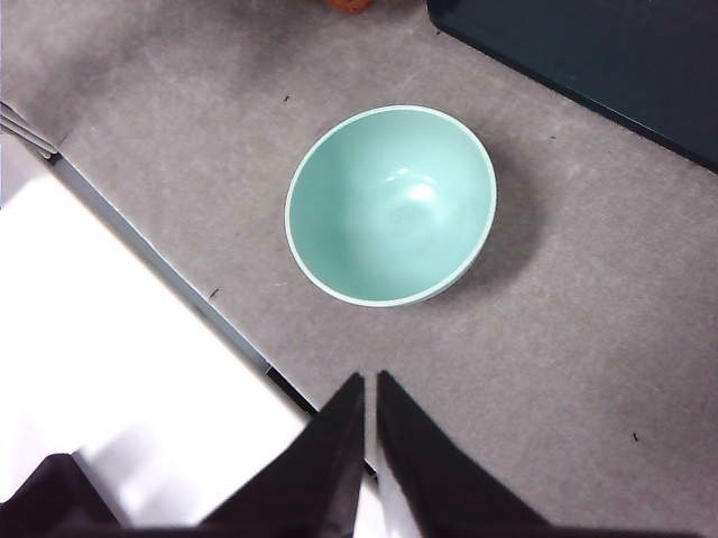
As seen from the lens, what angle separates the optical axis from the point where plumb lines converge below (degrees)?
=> 24 degrees
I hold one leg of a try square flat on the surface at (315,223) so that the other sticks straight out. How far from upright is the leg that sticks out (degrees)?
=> 62 degrees
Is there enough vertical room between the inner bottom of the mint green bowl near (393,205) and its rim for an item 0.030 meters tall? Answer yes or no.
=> yes
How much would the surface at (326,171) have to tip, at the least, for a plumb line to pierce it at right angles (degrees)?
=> 65 degrees
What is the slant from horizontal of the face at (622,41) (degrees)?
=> 1 degree
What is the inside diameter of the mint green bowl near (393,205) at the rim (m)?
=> 0.115 meters
